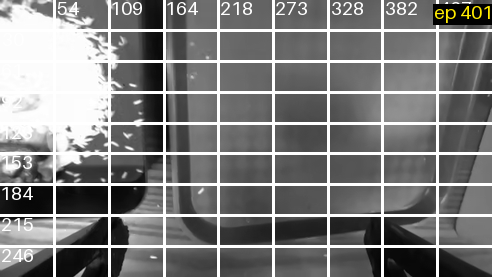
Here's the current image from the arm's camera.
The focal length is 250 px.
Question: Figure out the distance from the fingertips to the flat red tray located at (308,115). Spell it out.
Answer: one hundred sixty-two millimetres

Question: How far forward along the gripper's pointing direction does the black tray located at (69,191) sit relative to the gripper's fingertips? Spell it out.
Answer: ninety-three millimetres

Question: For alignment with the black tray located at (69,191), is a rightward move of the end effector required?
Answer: no

